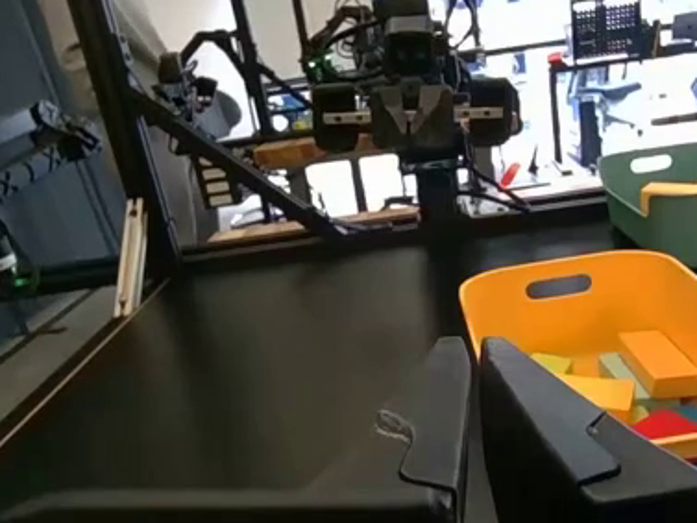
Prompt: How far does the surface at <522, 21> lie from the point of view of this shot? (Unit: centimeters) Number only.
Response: 337

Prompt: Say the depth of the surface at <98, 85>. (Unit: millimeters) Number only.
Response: 752

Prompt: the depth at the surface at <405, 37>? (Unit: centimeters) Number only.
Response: 54

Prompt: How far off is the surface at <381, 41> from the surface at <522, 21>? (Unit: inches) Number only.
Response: 124

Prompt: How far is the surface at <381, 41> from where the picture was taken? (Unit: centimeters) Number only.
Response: 59

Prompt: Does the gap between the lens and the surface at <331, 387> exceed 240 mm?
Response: yes

